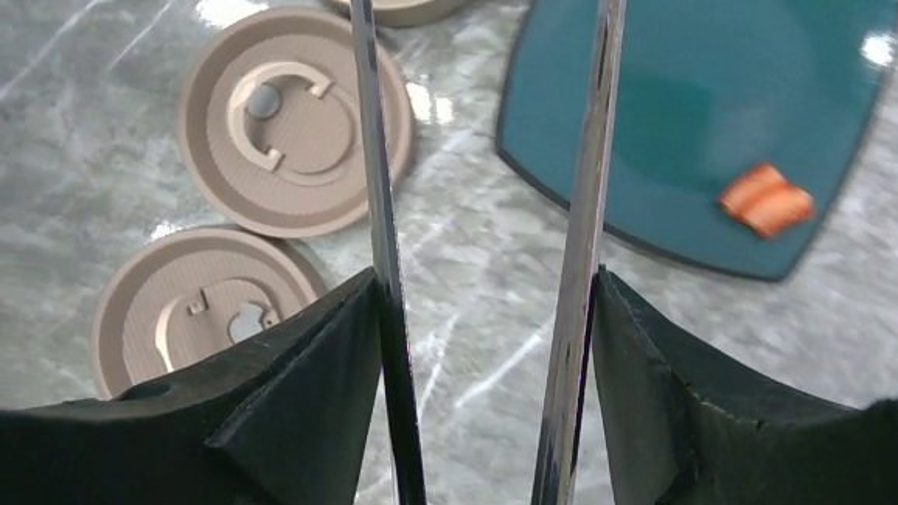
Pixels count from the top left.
If you counted objects on each side of the photo's vertical midline, which side's count, left or right, would include the lid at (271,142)?
1. left 2. right
1
If the robot was trying to centre the teal plate at (765,33), did its aim overshoot to the right?
1. no 2. yes
1
Suppose a sheet of paper hides the photo's right half. Would most of the lid be hidden?
1. no 2. yes
1
